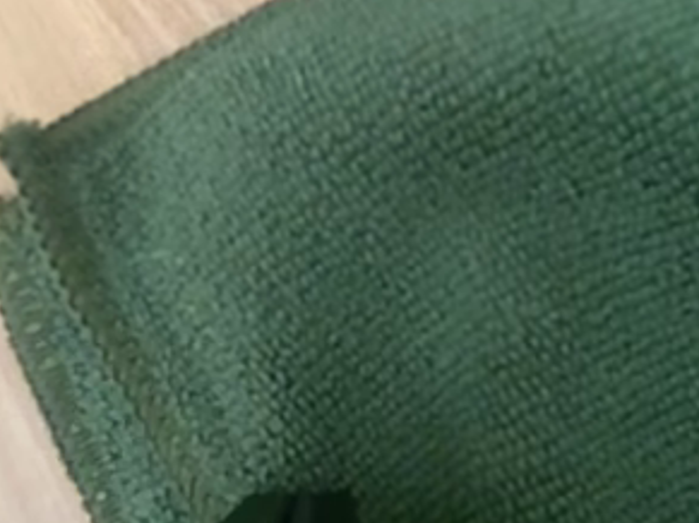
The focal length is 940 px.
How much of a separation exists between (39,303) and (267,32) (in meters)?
0.051

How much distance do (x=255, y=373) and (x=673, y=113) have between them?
0.066 metres

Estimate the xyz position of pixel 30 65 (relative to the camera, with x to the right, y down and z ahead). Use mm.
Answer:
(-47, -29, 141)

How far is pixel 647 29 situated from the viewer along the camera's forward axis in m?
0.125

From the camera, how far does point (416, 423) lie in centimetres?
12.4

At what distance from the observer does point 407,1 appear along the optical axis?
0.132 metres

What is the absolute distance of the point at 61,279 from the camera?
5.33 inches

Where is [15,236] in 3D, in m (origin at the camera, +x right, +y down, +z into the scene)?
(-0.048, -0.004, 0.137)

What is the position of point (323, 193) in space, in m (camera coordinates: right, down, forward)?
(-0.004, -0.009, 0.130)

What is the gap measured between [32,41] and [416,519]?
0.089m

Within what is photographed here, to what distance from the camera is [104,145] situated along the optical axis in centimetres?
13.8

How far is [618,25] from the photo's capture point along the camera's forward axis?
0.126m

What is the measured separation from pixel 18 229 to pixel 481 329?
0.223 feet

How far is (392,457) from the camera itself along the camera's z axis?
0.408 ft

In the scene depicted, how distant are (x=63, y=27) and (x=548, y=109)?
7.2cm

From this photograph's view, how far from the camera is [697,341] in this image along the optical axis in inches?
4.73

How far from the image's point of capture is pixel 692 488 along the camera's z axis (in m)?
0.117
